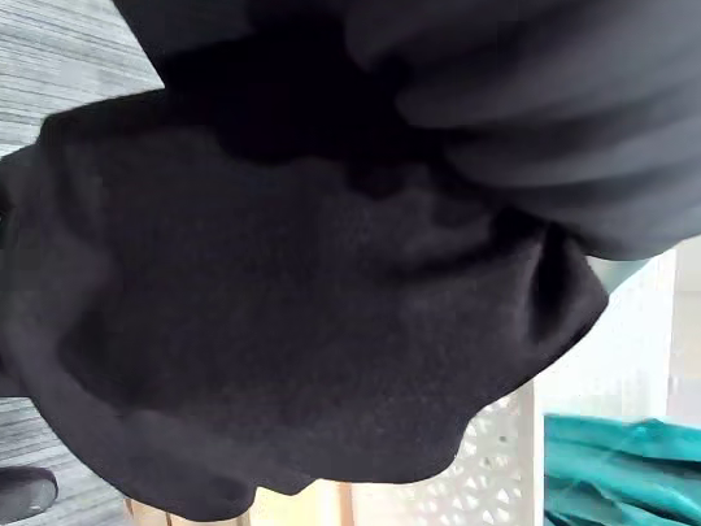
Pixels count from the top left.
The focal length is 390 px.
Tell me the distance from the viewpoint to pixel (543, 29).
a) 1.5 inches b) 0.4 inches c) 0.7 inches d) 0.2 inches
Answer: a) 1.5 inches
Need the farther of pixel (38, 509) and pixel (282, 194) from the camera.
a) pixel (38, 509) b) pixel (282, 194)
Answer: a) pixel (38, 509)
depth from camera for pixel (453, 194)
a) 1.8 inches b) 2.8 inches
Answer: b) 2.8 inches
